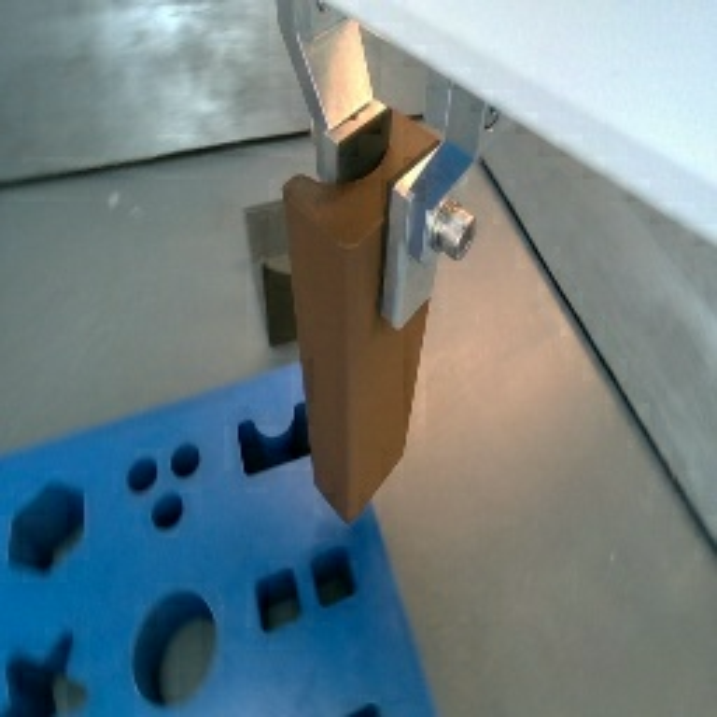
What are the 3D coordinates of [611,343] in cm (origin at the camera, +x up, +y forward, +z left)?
(1.3, 39.4, -23.7)

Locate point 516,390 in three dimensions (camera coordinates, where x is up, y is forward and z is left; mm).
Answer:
(-19, 381, -145)

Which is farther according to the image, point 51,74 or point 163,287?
point 51,74

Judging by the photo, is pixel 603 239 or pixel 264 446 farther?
pixel 603 239

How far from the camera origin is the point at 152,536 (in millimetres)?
257

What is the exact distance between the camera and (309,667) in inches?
9.07

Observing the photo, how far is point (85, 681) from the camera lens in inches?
8.71

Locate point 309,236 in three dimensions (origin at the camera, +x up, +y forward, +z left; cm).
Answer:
(2.9, 13.6, 1.3)

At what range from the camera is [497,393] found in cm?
37.8

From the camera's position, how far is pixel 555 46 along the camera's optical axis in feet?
0.226

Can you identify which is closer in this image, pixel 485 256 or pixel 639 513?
pixel 639 513

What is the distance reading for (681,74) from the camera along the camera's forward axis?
6.1 cm

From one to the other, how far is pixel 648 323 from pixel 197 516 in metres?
0.382

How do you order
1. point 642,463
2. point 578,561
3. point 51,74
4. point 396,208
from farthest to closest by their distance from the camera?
point 51,74, point 642,463, point 578,561, point 396,208

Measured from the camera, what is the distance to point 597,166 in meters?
0.069

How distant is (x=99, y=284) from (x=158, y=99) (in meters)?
0.186

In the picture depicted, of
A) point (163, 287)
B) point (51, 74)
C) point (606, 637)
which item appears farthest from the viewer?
point (51, 74)

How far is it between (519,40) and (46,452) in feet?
1.032

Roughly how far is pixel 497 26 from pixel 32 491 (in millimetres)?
309

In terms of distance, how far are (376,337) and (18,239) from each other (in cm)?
44.2

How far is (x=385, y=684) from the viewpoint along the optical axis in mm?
228

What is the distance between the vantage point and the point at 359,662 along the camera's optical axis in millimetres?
233

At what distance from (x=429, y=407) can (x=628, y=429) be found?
0.556 ft
